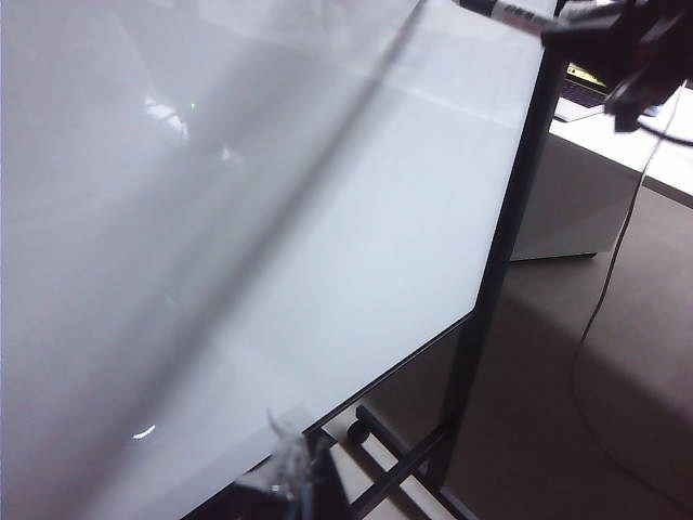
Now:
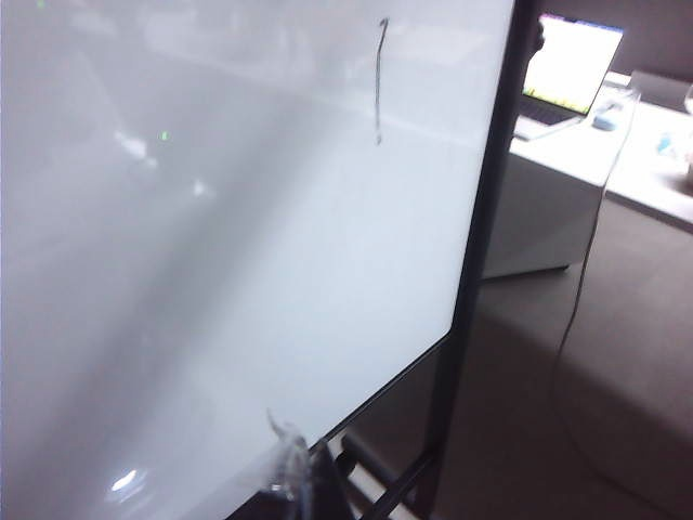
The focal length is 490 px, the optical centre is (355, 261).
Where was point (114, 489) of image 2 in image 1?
[134, 438]
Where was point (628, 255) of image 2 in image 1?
[661, 245]
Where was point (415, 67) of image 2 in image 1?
[452, 42]
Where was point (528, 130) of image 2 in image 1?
[568, 112]
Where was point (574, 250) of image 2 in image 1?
[604, 238]
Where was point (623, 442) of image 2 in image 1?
[638, 434]
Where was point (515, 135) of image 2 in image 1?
[554, 117]
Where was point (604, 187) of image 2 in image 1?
[643, 173]
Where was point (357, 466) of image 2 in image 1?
[371, 435]
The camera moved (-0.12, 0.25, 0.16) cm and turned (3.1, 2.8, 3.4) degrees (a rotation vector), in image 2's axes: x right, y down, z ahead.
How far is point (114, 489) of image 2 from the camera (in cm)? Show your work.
Match in image 1: (134, 438)
Lens distortion: small
Corrected for the turn = (134, 438) rotated by (-3.1, -2.8, -3.4) degrees = (111, 487)
Parallax in x = 111 - 114 = -3 px, too small to triangulate
Estimated depth ≈ 40.5 cm
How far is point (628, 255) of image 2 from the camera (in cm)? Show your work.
Match in image 1: (661, 245)
Lens distortion: small
Corrected for the turn = (661, 245) rotated by (-3.1, -2.8, -3.4) degrees = (628, 255)
Parallax in x = 628 - 628 = 0 px, too small to triangulate
Estimated depth ≈ 213.4 cm
